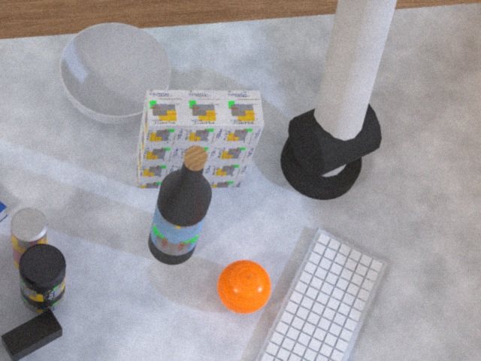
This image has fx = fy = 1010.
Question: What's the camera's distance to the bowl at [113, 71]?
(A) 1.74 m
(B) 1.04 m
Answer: (A)

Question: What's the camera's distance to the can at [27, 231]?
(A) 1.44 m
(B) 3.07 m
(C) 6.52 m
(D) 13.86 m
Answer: (A)

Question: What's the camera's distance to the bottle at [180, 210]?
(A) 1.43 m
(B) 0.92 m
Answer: (A)

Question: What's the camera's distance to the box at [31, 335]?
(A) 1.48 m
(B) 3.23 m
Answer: (A)

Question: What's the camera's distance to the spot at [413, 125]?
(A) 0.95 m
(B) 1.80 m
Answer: (B)

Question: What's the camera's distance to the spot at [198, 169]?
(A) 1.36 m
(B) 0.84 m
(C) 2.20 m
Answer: (A)

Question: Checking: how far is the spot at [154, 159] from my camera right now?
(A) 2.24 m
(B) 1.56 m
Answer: (B)

